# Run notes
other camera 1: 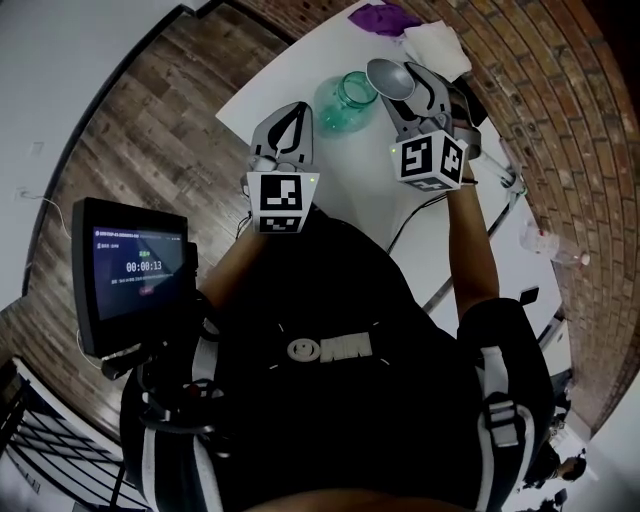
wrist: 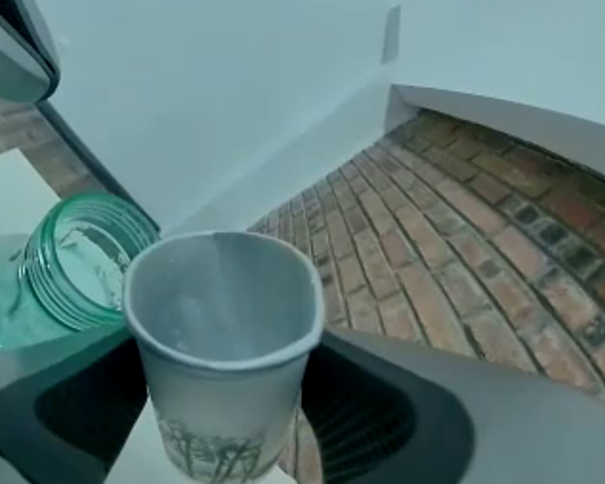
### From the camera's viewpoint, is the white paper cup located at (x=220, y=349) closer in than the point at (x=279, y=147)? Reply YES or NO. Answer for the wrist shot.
YES

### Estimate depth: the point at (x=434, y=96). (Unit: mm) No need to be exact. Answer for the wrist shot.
768 millimeters

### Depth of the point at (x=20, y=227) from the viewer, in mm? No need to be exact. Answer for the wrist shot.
240 millimeters

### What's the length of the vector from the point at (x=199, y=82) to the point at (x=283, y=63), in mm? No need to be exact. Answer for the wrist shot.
377 millimeters

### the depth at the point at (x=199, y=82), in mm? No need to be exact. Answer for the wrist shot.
1068 millimeters

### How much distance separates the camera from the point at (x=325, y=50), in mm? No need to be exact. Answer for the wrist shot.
1045 millimeters

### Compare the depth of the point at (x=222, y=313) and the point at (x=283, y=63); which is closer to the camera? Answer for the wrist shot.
The point at (x=222, y=313)

